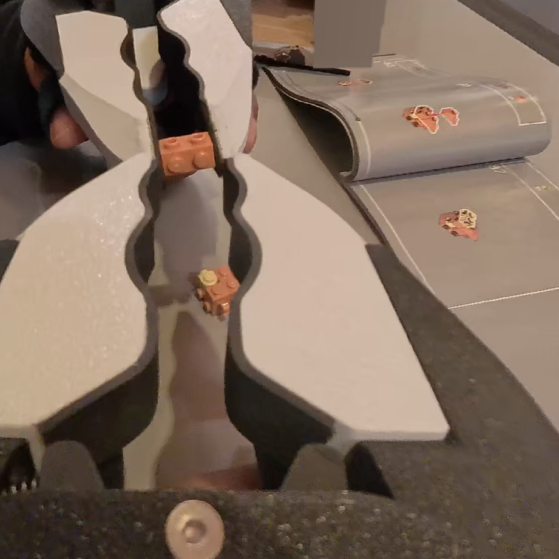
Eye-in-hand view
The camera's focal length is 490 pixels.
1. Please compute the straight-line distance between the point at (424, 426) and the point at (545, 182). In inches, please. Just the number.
12
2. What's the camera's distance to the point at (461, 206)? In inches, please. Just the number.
12
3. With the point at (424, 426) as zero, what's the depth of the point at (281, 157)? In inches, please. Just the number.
10
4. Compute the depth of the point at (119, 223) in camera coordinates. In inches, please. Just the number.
4
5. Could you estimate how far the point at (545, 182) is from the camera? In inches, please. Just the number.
13
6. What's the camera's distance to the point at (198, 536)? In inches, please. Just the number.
2
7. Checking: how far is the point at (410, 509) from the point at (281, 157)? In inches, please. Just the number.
11
